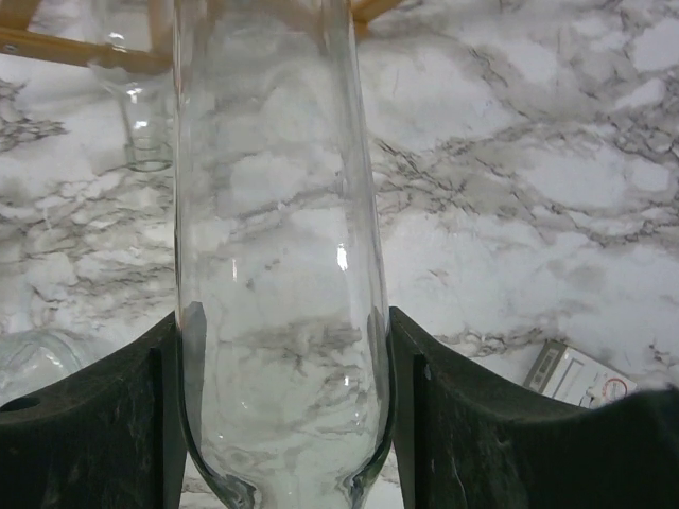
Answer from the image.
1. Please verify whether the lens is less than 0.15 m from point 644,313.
Nope
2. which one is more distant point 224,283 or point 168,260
Point 168,260 is the farther one.
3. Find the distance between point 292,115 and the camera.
0.128 m.
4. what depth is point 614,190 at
0.366 m or so.
